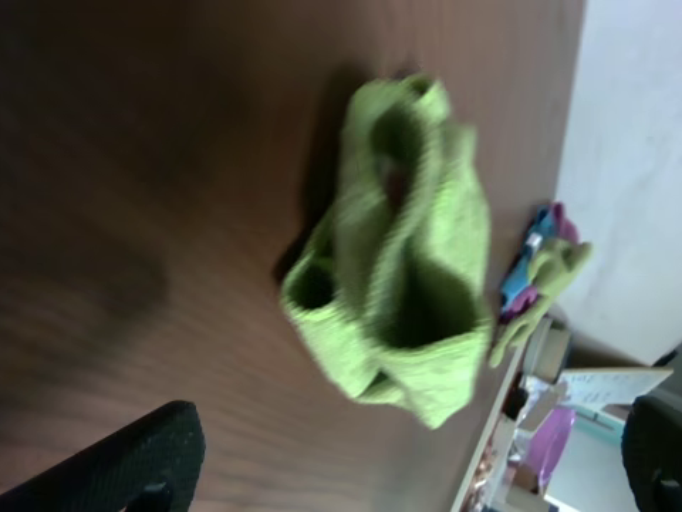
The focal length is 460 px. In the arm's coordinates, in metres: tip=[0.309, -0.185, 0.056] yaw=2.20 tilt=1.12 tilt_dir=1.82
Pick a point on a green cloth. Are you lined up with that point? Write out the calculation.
Green cloth: pixel (382, 305)
Going straight down, the gripper lands at: (163, 296)
Error right in the picture ≈ 0.031 m
Error up in the picture ≈ -0.010 m
Picture right, in the arm's axes = (cos(yaw), sin(yaw)) = (cos(2.20), sin(2.20)) = (-0.589, 0.808)
Picture up, in the arm's axes = (-sin(yaw), cos(yaw)) = (-0.808, -0.589)
Move = error right × picture right + error up × picture up = 0.031 × (-0.589, 0.808) + (-0.010) × (-0.808, -0.589) = (-0.010, 0.031) m
Goal = tip + move = (0.309, -0.185) + (-0.010, 0.031) = (0.299, -0.154) m
Distance to move = √((-0.010)² + 0.031²) = 0.033 m
Lined up (within 0.02 m)? 0.033 ≥ 0.02, so no
